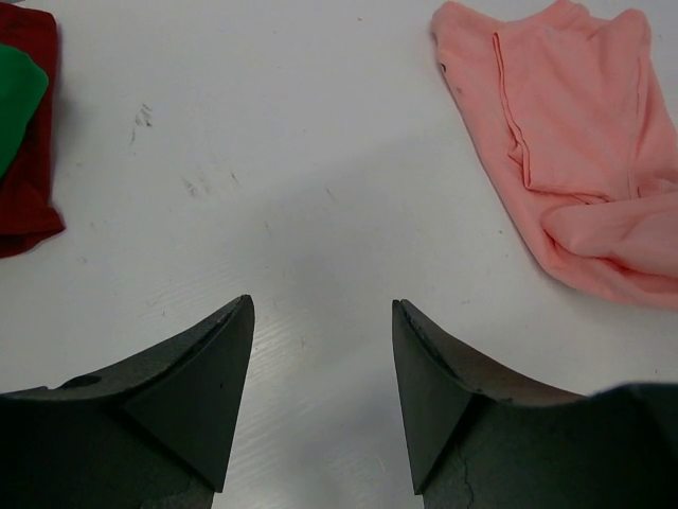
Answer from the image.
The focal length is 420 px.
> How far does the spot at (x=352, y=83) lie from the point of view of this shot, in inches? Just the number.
16.3
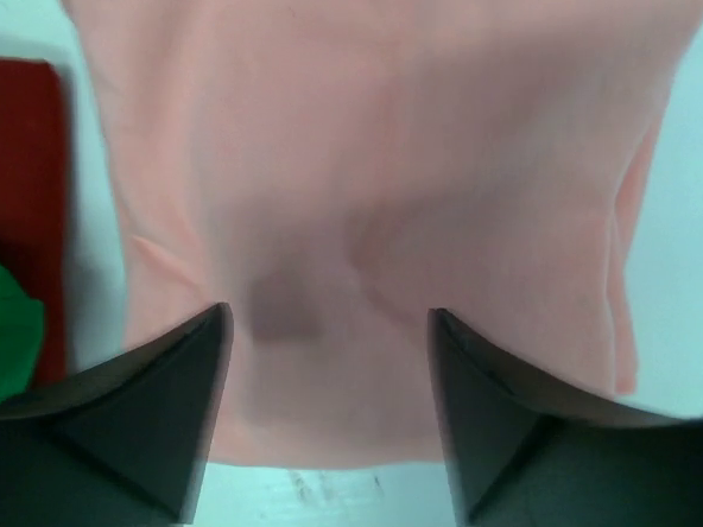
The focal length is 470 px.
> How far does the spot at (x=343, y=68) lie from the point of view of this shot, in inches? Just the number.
7.4
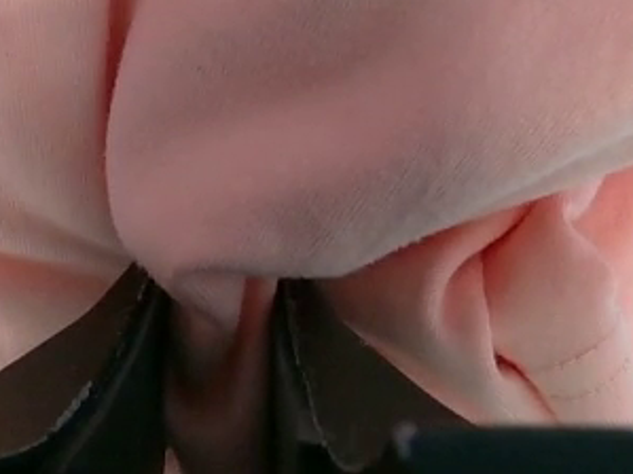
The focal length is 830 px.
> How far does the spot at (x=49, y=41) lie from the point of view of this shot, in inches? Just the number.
4.7
